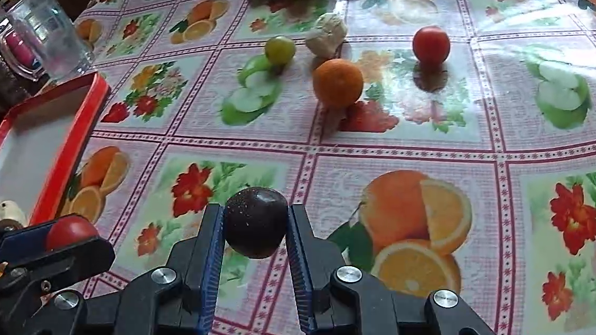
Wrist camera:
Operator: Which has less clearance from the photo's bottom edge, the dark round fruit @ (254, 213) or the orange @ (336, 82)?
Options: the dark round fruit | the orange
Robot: the dark round fruit
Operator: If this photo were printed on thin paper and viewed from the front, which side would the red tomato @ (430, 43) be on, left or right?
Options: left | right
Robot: right
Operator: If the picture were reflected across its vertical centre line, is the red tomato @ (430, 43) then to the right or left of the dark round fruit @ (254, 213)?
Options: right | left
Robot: left
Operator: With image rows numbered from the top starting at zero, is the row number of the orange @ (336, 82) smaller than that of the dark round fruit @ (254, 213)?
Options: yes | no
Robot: yes
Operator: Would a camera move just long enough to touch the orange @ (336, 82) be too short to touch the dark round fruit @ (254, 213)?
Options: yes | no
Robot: no
